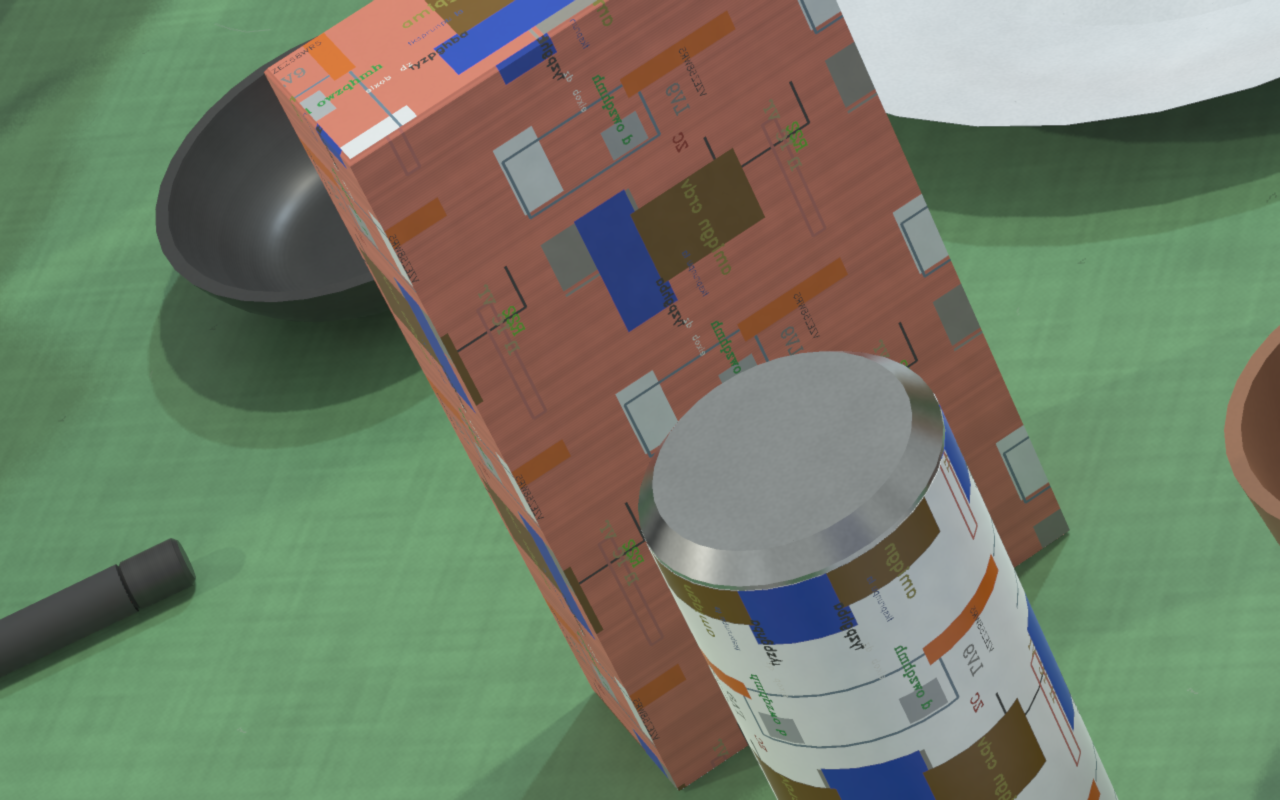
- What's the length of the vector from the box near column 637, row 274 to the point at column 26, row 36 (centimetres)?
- 36.0 cm
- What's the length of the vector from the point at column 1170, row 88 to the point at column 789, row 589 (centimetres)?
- 26.2 cm
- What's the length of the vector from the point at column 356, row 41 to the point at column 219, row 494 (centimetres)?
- 21.3 cm
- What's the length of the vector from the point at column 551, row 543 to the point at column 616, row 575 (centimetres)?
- 1.7 cm
